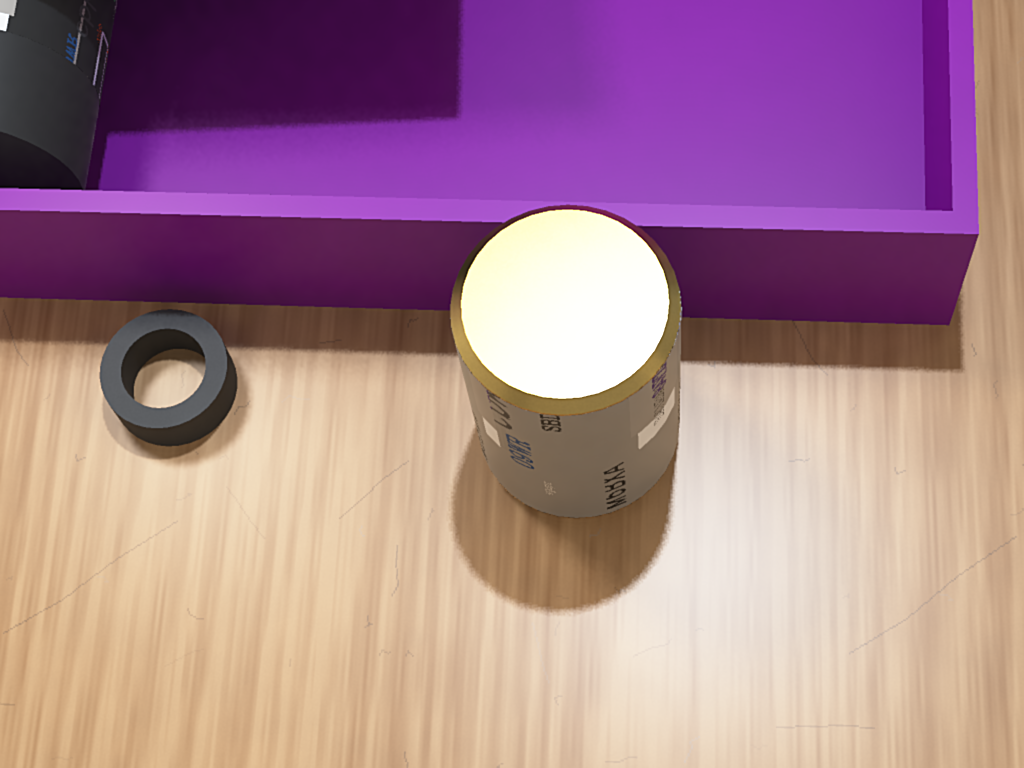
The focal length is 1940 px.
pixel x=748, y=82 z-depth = 0.766 m
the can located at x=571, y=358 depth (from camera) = 0.610 m
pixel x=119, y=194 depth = 0.685 m
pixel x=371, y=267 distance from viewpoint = 0.710 m
